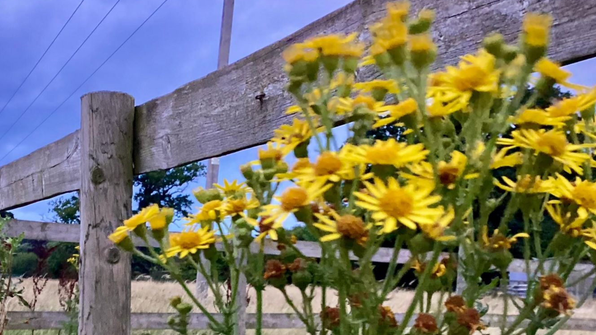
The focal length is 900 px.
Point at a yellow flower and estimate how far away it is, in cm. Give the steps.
Location: (548, 146)
Edges: (499, 138), (588, 158)
Size in pixels = sqrt((588 - 499)^2 + (158 - 138)^2) = 91 px
True size: about 2.2 cm
Distance = focal length * true size / size in pixels = 900 * 2.2 / 91 = 21.8 cm
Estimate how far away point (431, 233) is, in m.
0.209
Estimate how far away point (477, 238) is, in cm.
23.1
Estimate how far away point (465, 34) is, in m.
0.293
